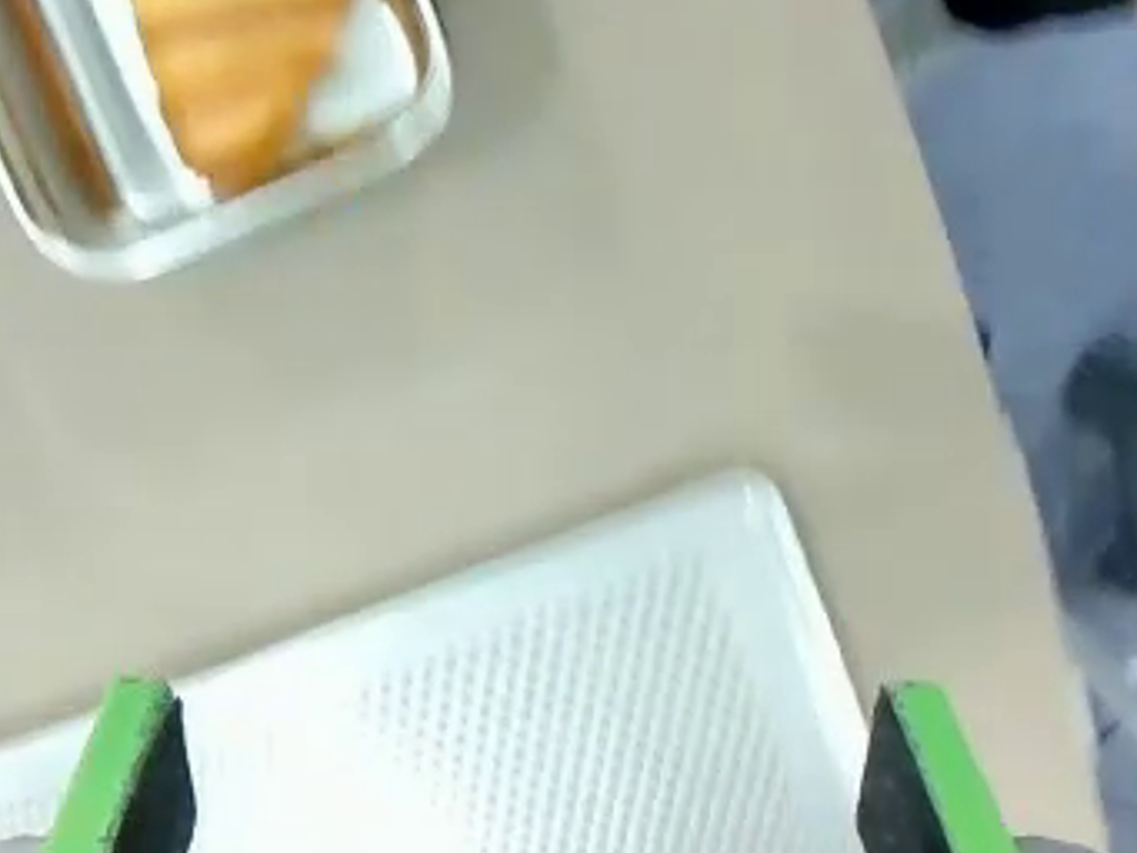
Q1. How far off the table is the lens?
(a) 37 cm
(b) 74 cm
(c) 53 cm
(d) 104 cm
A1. a

